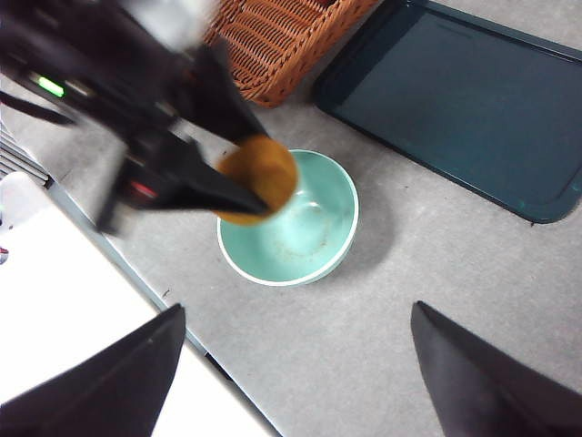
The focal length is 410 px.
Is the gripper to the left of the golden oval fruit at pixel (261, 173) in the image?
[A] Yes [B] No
B

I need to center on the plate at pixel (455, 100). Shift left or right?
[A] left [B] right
B

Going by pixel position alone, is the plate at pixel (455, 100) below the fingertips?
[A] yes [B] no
B

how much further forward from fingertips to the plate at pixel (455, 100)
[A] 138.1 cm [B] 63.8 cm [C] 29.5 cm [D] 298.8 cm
C

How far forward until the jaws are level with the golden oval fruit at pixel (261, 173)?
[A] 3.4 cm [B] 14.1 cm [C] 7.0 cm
B

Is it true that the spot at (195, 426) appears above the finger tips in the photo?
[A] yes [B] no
B

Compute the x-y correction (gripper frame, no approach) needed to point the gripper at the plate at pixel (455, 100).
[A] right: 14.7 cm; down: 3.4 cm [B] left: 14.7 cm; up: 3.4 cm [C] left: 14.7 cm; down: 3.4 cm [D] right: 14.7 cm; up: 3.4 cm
D

